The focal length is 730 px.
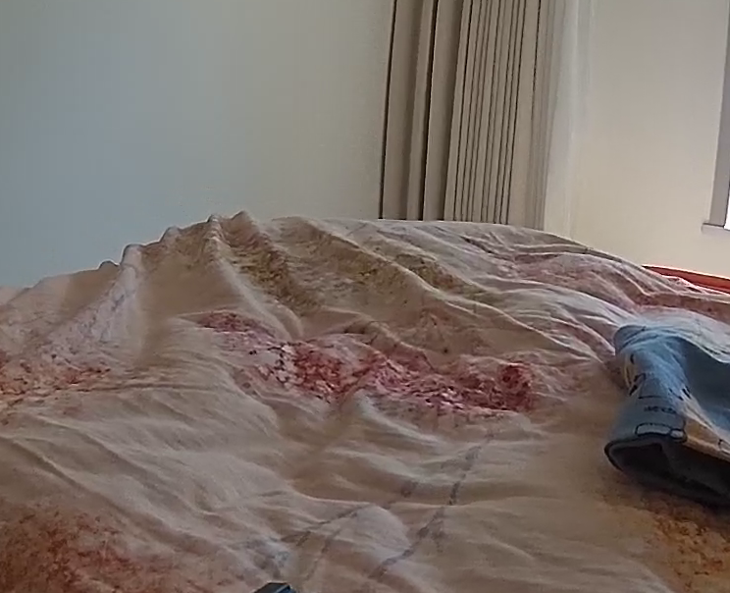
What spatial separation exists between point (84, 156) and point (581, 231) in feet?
6.43

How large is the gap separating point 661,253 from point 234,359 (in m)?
2.60

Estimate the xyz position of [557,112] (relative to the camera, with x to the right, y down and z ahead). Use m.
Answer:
(0.701, -0.716, 2.659)

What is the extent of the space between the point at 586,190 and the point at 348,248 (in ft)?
7.65

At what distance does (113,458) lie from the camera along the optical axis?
0.31m

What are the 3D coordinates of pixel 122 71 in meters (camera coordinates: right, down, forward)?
(-0.597, -0.545, 1.628)

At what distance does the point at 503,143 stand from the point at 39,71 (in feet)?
6.01

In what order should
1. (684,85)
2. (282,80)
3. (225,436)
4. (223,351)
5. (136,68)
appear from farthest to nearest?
(684,85) > (282,80) > (136,68) > (223,351) > (225,436)

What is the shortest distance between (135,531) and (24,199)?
1357 mm

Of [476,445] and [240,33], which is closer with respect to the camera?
[476,445]

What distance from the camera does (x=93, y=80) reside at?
1553mm

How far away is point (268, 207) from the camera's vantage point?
7.550ft

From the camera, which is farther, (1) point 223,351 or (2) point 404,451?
(1) point 223,351

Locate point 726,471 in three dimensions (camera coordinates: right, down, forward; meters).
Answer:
(0.158, 0.075, 0.286)

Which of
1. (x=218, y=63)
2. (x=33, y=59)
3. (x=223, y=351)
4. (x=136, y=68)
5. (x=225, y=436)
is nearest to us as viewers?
(x=225, y=436)

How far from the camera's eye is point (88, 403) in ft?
1.16

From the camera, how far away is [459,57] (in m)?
2.79

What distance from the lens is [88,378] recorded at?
40.0 cm

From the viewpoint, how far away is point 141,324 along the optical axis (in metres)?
0.51

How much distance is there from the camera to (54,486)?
0.912 ft

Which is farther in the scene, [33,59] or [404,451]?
[33,59]

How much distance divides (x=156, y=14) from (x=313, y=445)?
5.358 ft

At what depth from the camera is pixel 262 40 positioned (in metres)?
2.13
